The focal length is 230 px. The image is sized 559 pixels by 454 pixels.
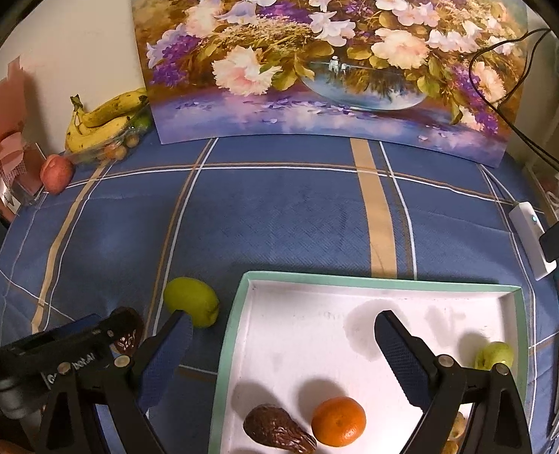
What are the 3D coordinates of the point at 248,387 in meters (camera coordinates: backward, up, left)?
(-0.145, -0.121, 0.024)

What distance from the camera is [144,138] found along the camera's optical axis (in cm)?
34.6

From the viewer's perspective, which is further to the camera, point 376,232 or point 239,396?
point 376,232

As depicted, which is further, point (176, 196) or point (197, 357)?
point (176, 196)

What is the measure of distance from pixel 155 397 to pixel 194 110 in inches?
12.97

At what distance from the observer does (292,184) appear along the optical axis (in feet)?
0.811

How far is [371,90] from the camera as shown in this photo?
0.244 metres

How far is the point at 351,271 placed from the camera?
0.189 meters

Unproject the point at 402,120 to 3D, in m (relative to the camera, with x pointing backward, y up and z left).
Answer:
(-0.263, 0.150, -0.166)

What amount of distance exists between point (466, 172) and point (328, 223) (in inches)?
10.05

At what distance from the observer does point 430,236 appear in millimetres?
202

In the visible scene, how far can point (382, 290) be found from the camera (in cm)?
16.9

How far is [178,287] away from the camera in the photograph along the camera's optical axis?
16.3 centimetres

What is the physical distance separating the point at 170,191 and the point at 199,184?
0.128 ft

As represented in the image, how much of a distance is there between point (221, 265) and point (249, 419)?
0.431 ft

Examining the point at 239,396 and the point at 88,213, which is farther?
the point at 88,213

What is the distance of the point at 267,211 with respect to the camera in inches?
9.02

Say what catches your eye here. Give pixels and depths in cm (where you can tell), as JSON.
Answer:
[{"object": "mandarin", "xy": [338, 420], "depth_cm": 10.5}, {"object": "white box", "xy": [532, 241]}, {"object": "tray", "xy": [358, 328], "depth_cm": 16.5}, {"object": "small green fruit", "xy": [494, 354]}]
